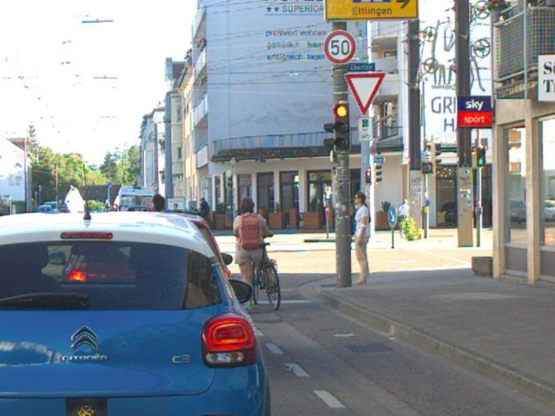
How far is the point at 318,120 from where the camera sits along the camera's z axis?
74.6 meters

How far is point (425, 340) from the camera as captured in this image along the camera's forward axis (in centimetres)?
1451

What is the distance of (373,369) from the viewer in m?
12.6

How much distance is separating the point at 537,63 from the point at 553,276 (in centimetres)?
337

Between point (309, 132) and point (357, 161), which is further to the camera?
point (309, 132)

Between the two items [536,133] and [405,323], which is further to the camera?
[536,133]

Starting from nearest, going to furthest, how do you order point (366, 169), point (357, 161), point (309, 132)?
point (366, 169) < point (357, 161) < point (309, 132)

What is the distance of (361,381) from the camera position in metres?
11.8

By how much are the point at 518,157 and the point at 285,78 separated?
51537 millimetres

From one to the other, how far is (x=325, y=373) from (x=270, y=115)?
6201cm

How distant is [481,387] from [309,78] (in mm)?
64099

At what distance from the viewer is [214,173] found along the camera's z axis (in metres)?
74.1

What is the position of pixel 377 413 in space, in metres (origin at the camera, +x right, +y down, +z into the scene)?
(0.77, 1.51, 10.02)

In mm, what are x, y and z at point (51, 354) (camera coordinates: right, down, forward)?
(-964, 598, 5514)

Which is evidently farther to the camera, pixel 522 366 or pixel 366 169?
pixel 366 169

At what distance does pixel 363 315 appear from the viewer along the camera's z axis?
1808cm

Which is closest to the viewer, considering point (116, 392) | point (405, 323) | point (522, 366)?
point (116, 392)

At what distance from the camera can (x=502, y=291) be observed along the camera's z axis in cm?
1958

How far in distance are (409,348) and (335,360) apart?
1029 millimetres

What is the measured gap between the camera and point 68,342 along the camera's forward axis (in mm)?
5529

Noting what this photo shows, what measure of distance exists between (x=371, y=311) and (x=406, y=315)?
109 centimetres

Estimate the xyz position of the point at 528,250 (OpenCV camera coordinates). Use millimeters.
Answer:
(4187, 667, 21922)

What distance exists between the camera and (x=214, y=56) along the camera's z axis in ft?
243
